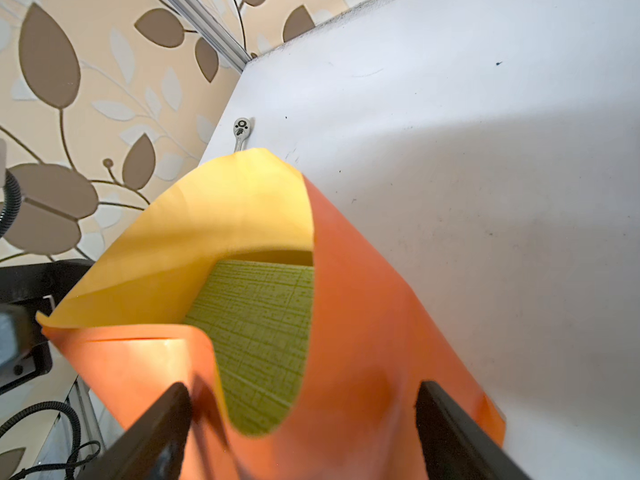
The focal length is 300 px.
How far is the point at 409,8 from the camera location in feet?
1.24

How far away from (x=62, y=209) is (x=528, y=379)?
696 mm

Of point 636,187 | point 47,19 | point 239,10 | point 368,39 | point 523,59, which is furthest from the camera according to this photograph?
point 239,10

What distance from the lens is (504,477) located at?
0.06 meters

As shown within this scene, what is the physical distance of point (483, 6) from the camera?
11.94 inches

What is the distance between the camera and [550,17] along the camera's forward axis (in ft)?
0.83

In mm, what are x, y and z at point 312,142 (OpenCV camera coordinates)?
(-11, -122, 396)

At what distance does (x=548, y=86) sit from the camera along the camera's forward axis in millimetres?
234

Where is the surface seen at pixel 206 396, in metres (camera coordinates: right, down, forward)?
(-0.032, 0.041, 0.084)

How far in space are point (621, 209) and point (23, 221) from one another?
751 millimetres

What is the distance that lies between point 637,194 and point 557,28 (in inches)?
5.94

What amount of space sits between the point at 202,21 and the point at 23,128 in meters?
0.40

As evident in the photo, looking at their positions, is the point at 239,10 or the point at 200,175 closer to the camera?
the point at 200,175

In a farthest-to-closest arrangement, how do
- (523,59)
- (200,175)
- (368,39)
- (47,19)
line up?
1. (47,19)
2. (368,39)
3. (523,59)
4. (200,175)

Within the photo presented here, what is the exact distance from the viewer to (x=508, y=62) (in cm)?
26.3

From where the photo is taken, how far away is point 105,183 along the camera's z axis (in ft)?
1.86

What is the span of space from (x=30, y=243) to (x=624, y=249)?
0.75 m

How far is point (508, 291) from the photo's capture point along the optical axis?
0.663 ft

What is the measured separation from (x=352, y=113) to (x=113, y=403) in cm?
34.8

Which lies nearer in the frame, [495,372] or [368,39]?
[495,372]

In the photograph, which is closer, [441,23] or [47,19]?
[441,23]

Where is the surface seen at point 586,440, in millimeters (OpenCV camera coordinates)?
(131, 93, 160)

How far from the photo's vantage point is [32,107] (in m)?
0.47
